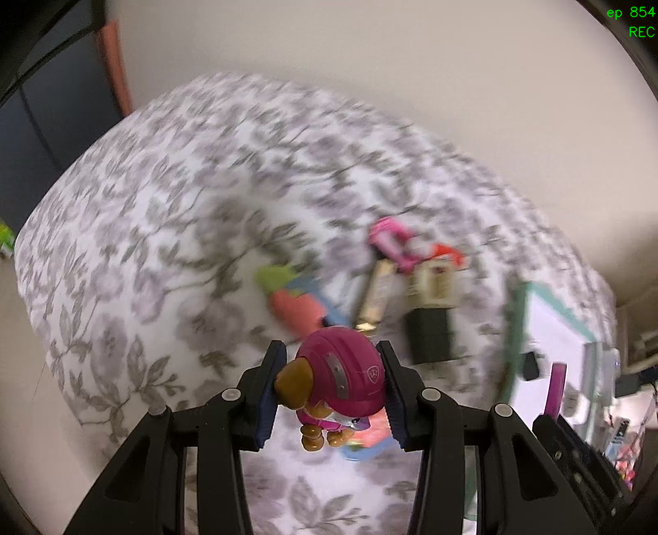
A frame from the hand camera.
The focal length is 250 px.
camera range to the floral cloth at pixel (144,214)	26.0 cm.
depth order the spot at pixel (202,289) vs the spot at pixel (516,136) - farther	The spot at pixel (516,136).
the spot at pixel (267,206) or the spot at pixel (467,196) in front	The spot at pixel (267,206).
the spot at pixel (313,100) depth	40.8 cm.
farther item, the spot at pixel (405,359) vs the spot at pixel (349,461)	The spot at pixel (405,359).
